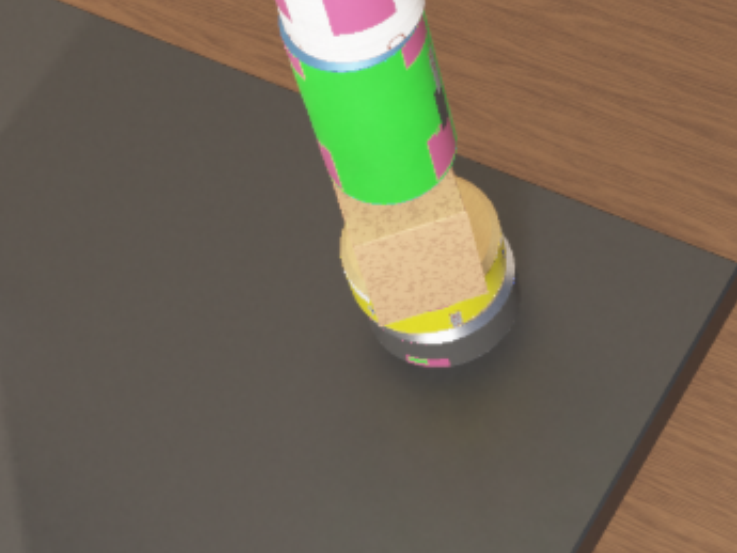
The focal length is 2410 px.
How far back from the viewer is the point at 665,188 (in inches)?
96.50

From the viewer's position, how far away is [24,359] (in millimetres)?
1362

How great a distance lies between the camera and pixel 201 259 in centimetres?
137.5

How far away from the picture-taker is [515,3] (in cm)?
260.2

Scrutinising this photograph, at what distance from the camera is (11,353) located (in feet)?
4.480
